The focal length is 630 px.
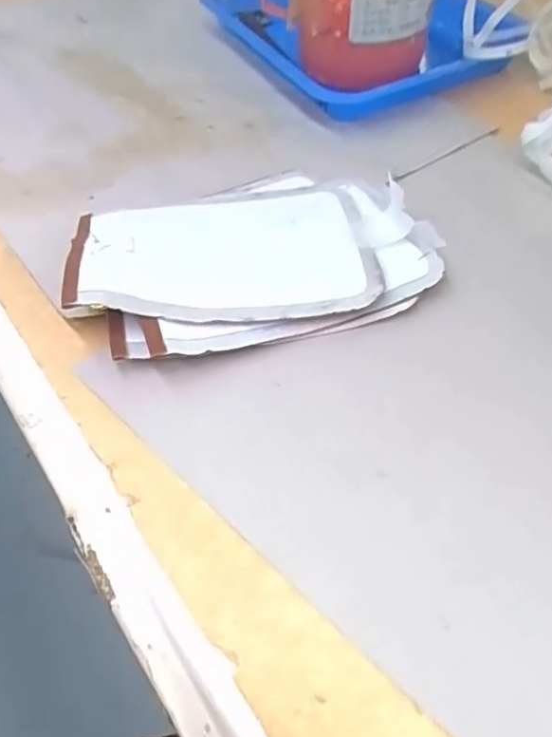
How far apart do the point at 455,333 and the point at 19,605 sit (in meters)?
1.72

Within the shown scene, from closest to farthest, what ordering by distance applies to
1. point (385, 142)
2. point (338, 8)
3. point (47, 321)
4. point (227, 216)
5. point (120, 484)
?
point (120, 484), point (47, 321), point (227, 216), point (338, 8), point (385, 142)

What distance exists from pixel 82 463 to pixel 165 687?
0.11 metres

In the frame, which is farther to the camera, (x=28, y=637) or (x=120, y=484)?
(x=28, y=637)

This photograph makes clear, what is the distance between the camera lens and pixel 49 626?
1734 millimetres

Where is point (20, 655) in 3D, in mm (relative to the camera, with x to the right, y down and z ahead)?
(-704, 790, 1702)

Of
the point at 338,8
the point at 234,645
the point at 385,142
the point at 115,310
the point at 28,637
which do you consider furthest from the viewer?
the point at 28,637

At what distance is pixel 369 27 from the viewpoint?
50.1cm

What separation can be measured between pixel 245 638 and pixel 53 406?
0.16 meters

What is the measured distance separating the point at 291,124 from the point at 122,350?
0.30 metres

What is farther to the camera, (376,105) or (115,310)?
(376,105)

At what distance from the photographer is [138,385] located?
1.136ft

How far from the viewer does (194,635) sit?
259mm

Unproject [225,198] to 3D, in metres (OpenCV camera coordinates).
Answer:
(-0.036, -0.118, 0.448)

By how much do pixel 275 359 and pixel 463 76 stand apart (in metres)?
0.34

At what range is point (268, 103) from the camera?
1.888 ft

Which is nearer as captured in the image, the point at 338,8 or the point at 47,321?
the point at 47,321

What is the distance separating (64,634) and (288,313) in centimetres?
171.3

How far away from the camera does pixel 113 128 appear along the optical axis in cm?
55.7

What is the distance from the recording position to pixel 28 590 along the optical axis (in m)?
1.72

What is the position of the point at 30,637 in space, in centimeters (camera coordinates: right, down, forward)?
(-68.3, 75.0, 172.4)

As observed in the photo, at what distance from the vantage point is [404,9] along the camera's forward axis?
49.7 centimetres

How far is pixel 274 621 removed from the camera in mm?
264
